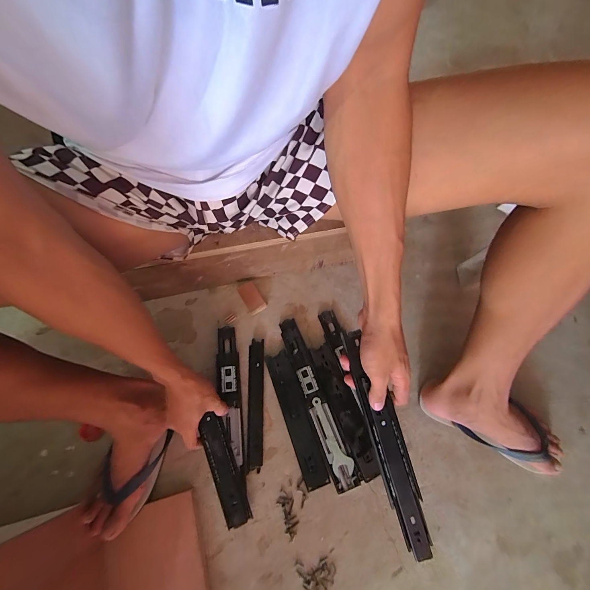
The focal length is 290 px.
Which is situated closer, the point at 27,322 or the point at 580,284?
the point at 580,284

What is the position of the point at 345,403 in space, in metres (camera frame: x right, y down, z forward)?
(0.095, 0.205, 0.556)

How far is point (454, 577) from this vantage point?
0.488m

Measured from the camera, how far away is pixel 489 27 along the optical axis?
97.9 centimetres

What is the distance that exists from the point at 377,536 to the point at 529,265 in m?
0.501

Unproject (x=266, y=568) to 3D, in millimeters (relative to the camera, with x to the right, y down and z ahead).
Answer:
(-49, 463, 498)

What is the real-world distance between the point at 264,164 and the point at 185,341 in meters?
0.406

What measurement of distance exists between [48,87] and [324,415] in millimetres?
551

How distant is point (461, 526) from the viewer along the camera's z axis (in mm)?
509

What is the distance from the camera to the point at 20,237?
245mm

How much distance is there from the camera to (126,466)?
18.87 inches

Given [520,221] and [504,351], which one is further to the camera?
[504,351]

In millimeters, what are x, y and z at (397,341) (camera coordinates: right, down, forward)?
(125, 56, 360)

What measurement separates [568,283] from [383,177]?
0.816 feet

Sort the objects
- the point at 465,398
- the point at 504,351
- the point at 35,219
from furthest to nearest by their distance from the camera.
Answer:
the point at 465,398 > the point at 504,351 > the point at 35,219

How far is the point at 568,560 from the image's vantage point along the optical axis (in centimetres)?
50.2

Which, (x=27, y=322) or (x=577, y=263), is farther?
(x=27, y=322)

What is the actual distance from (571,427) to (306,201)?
0.667m

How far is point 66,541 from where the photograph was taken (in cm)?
46.6

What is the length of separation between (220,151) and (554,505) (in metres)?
0.785

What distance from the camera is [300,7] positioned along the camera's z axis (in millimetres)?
186

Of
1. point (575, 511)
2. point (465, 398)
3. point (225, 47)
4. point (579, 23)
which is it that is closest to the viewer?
point (225, 47)

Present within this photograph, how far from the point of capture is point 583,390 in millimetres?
589
